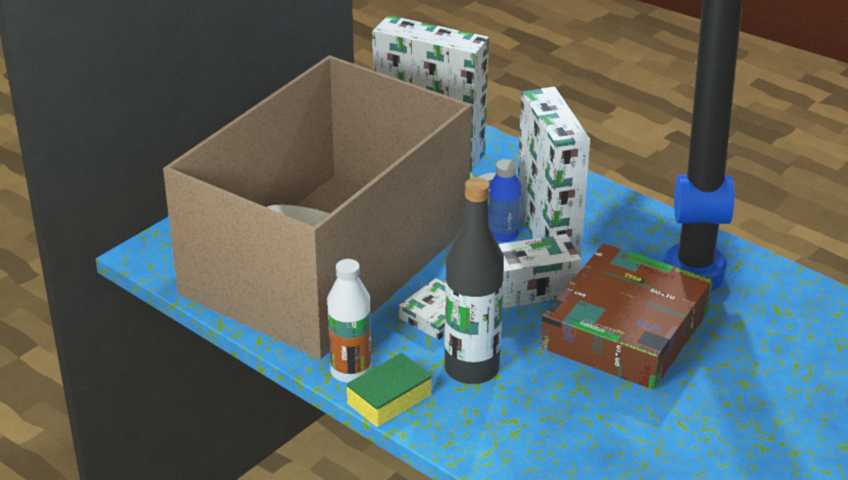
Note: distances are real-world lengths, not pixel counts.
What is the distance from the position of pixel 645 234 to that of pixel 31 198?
0.939 metres

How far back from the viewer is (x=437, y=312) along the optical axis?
2.162m

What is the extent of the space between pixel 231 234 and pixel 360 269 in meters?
0.184

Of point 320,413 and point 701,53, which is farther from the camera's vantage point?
point 320,413

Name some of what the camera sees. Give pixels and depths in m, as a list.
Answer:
- sponge [389, 389]: 2.015 m
- box [538, 269]: 2.185 m

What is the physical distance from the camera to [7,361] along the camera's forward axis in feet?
10.880

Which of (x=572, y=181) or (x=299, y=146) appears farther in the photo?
(x=299, y=146)

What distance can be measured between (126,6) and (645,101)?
2.168 meters

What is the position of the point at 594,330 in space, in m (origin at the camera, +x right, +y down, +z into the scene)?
(0.231, 0.122, 2.078)

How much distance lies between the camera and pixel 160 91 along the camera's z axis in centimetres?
243.8

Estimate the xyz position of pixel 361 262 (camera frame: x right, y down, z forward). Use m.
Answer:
(-0.086, 0.031, 2.123)

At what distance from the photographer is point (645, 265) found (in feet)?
7.207

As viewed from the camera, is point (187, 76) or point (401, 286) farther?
point (187, 76)

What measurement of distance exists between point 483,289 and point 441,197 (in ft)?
1.012

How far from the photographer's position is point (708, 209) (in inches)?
85.13

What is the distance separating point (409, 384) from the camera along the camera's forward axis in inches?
79.65

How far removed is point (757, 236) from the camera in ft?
12.133

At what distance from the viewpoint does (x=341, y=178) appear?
247.5 cm
